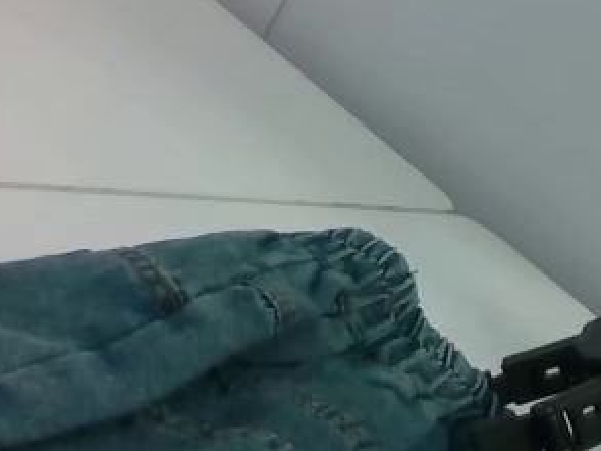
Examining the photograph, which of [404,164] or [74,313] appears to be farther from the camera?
[404,164]

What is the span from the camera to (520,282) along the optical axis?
80.4 centimetres

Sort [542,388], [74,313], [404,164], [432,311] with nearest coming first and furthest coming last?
1. [74,313]
2. [542,388]
3. [432,311]
4. [404,164]

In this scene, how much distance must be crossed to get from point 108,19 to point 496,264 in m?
0.294

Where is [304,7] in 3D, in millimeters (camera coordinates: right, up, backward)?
(4, 170, -984)

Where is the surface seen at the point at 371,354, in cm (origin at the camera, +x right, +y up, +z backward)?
(2.6, -4.7, -44.9)

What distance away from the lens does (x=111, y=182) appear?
58.3cm

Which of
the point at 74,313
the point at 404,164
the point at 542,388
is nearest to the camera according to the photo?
the point at 74,313

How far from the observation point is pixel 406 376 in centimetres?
43.9

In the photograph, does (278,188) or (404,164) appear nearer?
(278,188)

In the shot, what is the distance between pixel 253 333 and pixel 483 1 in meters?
0.555

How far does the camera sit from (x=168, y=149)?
0.661m

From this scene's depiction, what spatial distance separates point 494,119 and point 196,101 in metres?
0.251

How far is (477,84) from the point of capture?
36.02 inches

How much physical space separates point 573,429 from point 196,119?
0.371 meters

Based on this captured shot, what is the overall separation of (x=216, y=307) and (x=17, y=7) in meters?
0.379

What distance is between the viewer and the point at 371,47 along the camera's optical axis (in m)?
0.957

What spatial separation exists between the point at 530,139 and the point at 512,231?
6.8 cm

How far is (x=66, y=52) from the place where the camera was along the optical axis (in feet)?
2.326

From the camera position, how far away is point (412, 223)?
787mm

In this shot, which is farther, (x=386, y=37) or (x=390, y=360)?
(x=386, y=37)

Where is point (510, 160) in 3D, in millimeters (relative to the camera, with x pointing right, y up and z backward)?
(154, 48, -905)

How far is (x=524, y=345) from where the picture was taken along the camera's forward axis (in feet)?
2.290
